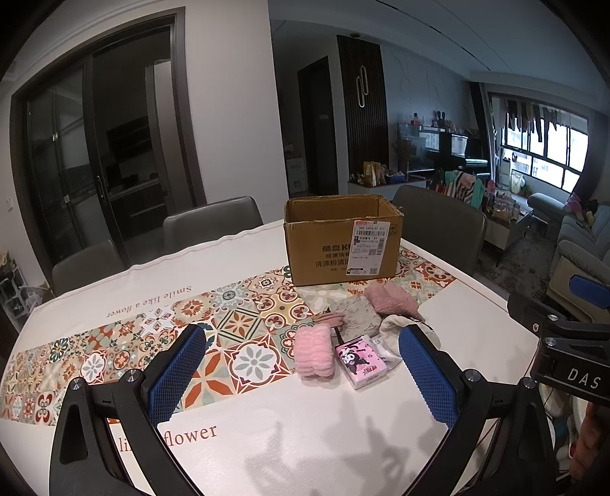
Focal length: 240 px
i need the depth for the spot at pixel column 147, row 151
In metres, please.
2.602

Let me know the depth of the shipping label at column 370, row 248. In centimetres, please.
45.0

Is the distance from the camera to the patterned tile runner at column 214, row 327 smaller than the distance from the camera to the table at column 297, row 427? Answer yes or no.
no

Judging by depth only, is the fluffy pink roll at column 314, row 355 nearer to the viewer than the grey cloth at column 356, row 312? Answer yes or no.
yes

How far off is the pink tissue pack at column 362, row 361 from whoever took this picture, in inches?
11.7

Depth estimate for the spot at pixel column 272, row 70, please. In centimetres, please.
117.9

